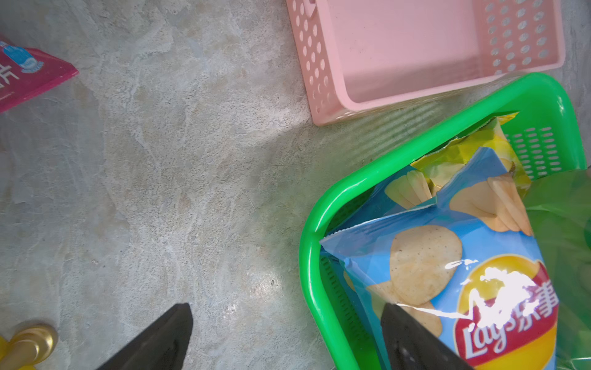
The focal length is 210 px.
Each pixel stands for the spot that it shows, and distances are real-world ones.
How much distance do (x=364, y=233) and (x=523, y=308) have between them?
0.108m

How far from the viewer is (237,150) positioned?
0.229 metres

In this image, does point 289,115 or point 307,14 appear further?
point 289,115

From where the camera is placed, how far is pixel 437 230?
0.138 meters

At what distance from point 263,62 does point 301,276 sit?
0.215 metres

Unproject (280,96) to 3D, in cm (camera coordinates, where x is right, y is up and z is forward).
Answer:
(-1.0, 10.4, 24.0)

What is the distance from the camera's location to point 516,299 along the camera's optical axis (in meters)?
0.133

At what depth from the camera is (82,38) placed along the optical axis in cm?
19.0

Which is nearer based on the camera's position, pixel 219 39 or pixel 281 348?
pixel 219 39

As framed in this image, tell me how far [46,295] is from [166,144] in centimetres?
16.4

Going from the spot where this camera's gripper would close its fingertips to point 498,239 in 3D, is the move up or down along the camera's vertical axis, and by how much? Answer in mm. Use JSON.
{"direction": "up", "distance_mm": 21}

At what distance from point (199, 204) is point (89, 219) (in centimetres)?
9.7

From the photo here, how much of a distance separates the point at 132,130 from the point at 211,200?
9.7 centimetres

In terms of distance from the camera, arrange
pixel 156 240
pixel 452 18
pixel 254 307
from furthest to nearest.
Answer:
pixel 452 18
pixel 254 307
pixel 156 240

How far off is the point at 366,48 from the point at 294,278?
0.942 feet

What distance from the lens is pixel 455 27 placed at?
12.17 inches

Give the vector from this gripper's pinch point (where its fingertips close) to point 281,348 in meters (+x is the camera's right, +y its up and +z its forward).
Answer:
(-0.008, -0.123, 0.150)

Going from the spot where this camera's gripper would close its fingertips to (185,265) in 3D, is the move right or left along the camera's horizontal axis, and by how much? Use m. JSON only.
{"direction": "left", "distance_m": 0.107}

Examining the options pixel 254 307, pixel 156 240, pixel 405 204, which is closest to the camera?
pixel 405 204

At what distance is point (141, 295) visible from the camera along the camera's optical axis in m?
0.205

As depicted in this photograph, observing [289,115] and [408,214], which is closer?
[408,214]

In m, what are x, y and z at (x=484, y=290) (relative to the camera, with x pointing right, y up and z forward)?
(0.126, -0.059, 0.132)

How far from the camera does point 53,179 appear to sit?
186mm

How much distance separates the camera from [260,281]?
9.35 inches

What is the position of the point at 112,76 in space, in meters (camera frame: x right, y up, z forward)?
(-0.167, 0.102, 0.197)

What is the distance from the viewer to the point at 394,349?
82mm

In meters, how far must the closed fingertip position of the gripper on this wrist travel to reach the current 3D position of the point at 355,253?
0.063
